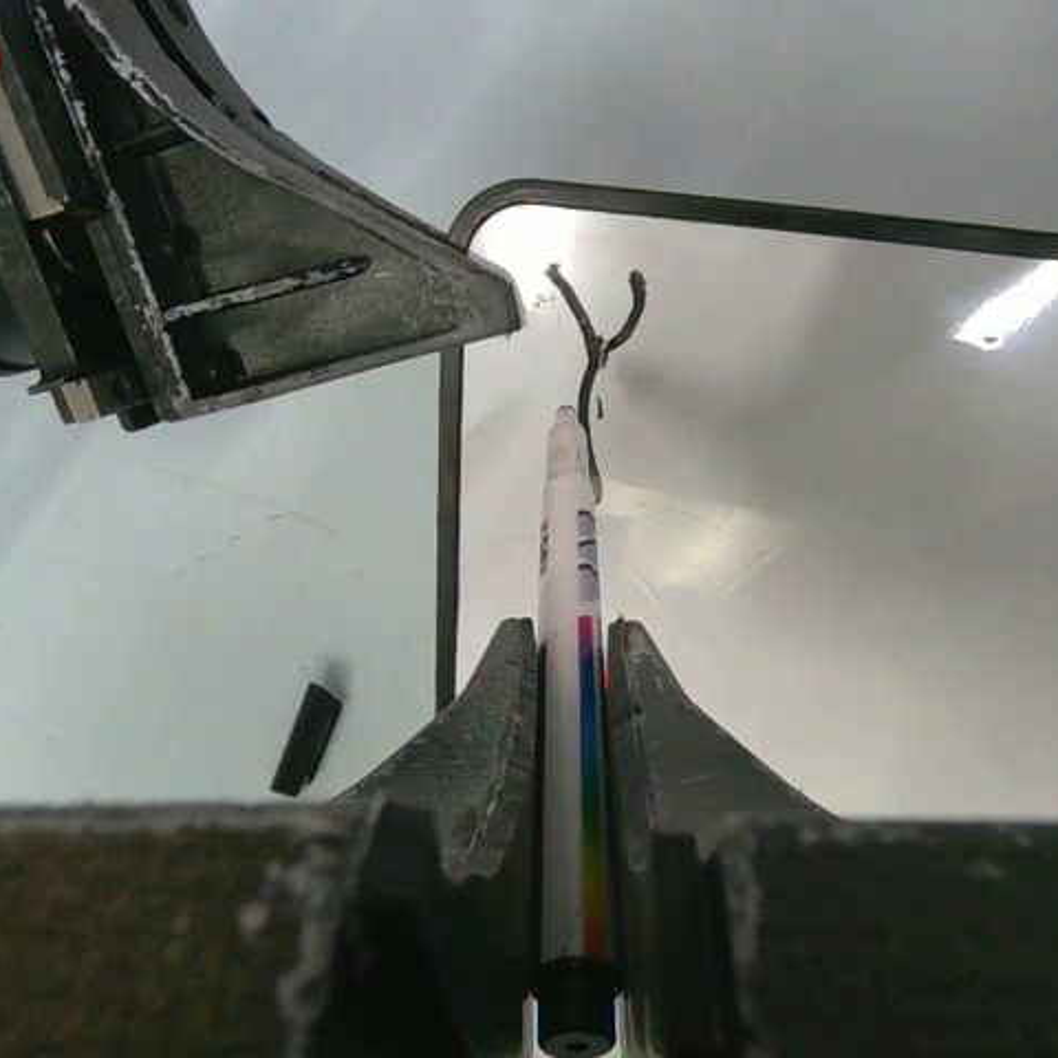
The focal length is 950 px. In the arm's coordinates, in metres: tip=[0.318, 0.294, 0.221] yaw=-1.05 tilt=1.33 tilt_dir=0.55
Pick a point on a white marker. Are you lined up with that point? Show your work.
White marker: at (569, 508)
Spot straight below the gripper: (579, 642)
Error right in the image: about -0.002 m
Error up in the image: about 0.028 m
Image right, in the arm's axes = (cos(yaw), sin(yaw)) = (cos(-1.05), sin(-1.05)) = (0.498, -0.867)
Image up, in the arm's axes = (-sin(yaw), cos(yaw)) = (0.867, 0.498)
Move = error right * image right + error up * image up = -0.002 * (0.498, -0.867) + 0.028 * (0.867, 0.498) = (0.023, 0.016) m
Goal = tip + move = (0.318, 0.294) + (0.023, 0.016) = (0.341, 0.310) m
Length of the move = sqrt(0.023^2 + 0.016^2) = 0.028 m
Lined up (within 0.02 m)? 0.028 >= 0.02, so no
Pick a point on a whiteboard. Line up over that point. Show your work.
Whiteboard: at (1052, 574)
Spot straight below the gripper: (579, 642)
Error right in the image: about 0.104 m
Error up in the image: about 0.040 m
Image right, in the arm's axes = (cos(yaw), sin(yaw)) = (cos(-1.05), sin(-1.05)) = (0.498, -0.867)
Image up, in the arm's axes = (-sin(yaw), cos(yaw)) = (0.867, 0.498)
Move = error right * image right + error up * image up = 0.104 * (0.498, -0.867) + 0.040 * (0.867, 0.498) = (0.086, -0.070) m
Goal = tip + move = (0.318, 0.294) + (0.086, -0.070) = (0.404, 0.224) m
Length of the move = sqrt(0.086^2 + (-0.070)^2) = 0.111 m
Lined up before the move (within 0.02 m)? 0.111 >= 0.02, so no
